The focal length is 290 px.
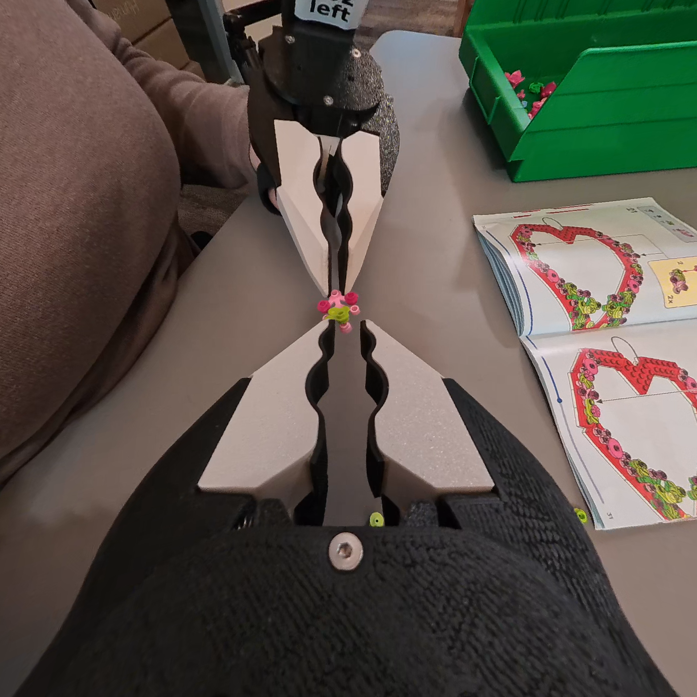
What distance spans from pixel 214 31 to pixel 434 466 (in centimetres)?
268.7

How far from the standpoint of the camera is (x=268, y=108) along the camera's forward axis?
0.166 meters

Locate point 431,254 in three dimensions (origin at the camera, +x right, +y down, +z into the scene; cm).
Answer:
(7.3, -8.3, 25.8)

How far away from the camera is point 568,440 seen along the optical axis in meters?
0.186

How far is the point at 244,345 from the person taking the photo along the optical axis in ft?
0.746

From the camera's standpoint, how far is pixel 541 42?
13.13 inches

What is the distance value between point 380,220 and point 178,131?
0.199m

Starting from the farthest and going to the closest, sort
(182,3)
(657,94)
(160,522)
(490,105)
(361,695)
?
(182,3) → (490,105) → (657,94) → (160,522) → (361,695)

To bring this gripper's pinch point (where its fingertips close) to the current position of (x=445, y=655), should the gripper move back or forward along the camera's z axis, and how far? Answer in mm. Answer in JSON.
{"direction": "back", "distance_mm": 114}

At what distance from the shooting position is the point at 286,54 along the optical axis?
0.169 metres

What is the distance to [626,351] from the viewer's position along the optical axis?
204mm

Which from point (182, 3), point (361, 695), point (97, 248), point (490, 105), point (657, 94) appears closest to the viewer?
point (361, 695)

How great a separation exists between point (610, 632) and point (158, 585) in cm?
7.0

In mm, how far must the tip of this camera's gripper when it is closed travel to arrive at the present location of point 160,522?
113

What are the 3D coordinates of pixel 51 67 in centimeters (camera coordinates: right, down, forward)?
(-15.9, -15.0, 15.6)

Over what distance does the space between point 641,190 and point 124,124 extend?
0.430 m

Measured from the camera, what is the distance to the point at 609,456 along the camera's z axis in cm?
18.1

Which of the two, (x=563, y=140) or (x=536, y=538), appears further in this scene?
(x=563, y=140)

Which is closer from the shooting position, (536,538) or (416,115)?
(536,538)

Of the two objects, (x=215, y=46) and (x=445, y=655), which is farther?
(x=215, y=46)

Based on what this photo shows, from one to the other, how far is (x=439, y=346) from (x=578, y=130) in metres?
0.218

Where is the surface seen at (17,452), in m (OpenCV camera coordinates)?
(-0.208, 0.066, 0.184)

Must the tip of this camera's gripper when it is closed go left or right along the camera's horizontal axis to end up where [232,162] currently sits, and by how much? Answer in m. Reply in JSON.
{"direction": "left", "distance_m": 0.105}

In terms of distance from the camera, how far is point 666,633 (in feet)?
0.485

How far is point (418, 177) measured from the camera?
0.987ft

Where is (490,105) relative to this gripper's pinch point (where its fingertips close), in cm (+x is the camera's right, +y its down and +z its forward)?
(14.0, -22.6, 13.5)

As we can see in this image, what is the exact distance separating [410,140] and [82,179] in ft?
1.005
